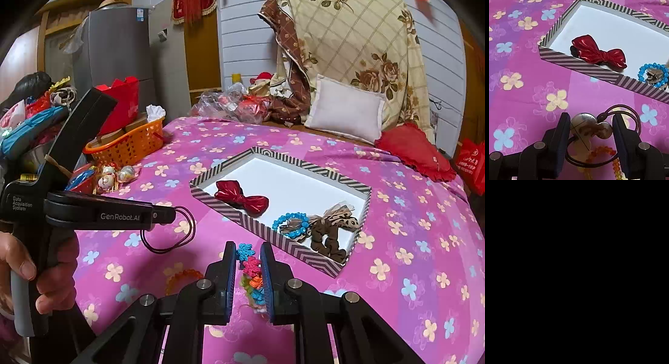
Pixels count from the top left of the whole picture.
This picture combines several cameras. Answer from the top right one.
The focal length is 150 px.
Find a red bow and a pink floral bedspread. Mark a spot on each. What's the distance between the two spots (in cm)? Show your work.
Red bow: pixel (600, 52), depth ≈ 26.5 cm
Pink floral bedspread: pixel (495, 74), depth ≈ 24.0 cm
Gap across the image ≈ 19.8 cm
Depth gap = 26.5 - 24.0 = 2.5 cm
Distance = sqrt(gap across the image^2 + depth gap^2) = sqrt(19.8^2 + 2.5^2) = 20.0 cm
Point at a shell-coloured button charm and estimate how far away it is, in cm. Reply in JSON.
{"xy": [591, 126], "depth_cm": 11.7}
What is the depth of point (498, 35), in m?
0.288
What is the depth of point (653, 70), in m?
0.280
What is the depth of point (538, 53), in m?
0.281
